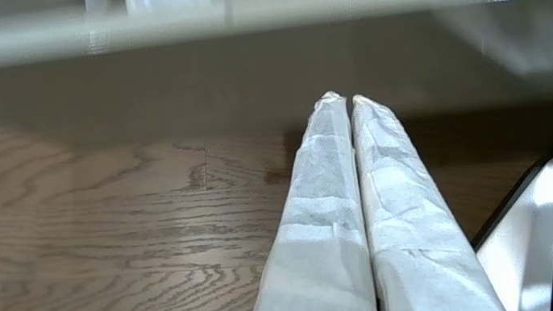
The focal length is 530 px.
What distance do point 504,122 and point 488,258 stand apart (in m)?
0.32

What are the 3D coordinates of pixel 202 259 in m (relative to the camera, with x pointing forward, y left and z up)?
(0.889, 0.121, -0.175)

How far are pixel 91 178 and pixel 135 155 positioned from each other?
9.0 cm

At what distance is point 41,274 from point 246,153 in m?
0.41

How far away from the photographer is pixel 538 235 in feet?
1.85

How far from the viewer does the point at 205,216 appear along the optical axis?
0.90 meters

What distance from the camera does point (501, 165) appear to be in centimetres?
81.2

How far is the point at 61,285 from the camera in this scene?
922mm

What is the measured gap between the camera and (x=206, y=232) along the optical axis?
2.938 ft

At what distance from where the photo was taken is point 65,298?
0.92 metres

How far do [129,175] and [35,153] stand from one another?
18.5cm

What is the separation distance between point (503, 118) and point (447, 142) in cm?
9.5

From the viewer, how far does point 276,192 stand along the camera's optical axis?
881 mm

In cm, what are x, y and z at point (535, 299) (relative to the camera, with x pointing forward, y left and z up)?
(55.1, -28.1, -15.6)

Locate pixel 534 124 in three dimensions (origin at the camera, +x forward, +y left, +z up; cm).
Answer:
(80.9, -41.2, 4.9)

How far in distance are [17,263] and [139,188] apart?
0.832 feet

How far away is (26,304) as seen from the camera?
0.93m

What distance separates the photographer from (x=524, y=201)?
57.9 centimetres
